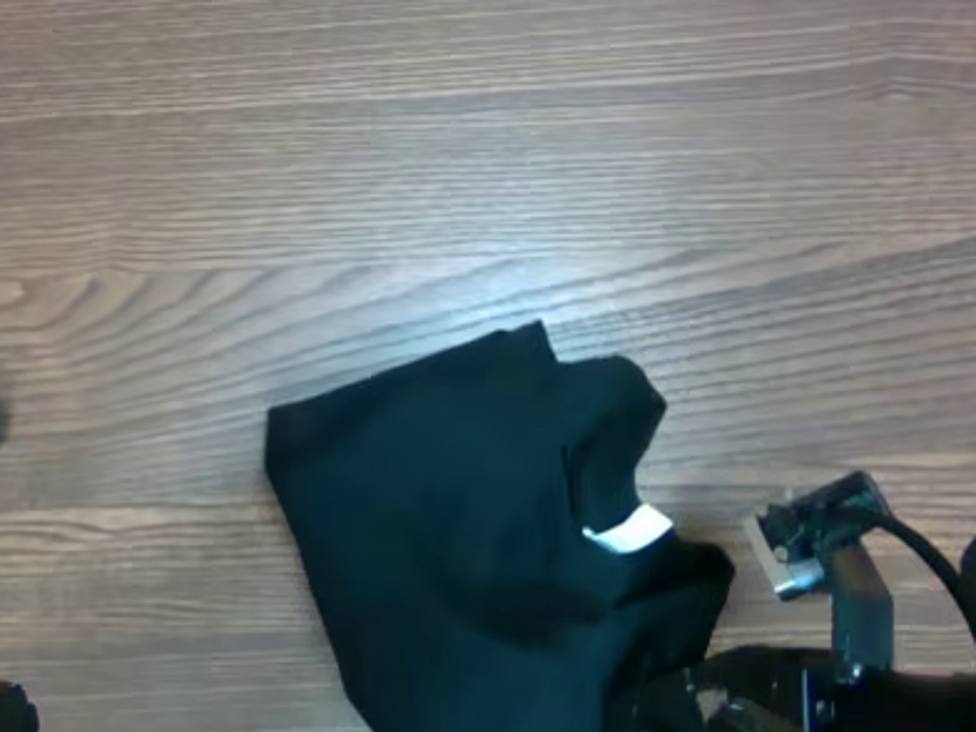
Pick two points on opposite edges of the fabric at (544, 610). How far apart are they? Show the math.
Actual size ≈ 20.5 cm
Endpoints: (345, 681), (713, 550)
Size in the image = sqrt((713 - 345)^2 + (681 - 550)^2) = 391 px
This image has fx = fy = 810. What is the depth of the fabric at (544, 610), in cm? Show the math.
Distance = focal length * actual size / size in the image = 810 * 20.5 / 391 = 42.5 cm
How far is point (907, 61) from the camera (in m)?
0.448
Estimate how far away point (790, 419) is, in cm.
43.6
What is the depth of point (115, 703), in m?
0.420
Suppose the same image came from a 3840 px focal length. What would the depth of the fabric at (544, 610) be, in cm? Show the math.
Distance = focal length * actual size / size in the image = 3840 * 20.5 / 391 = 201.3 cm
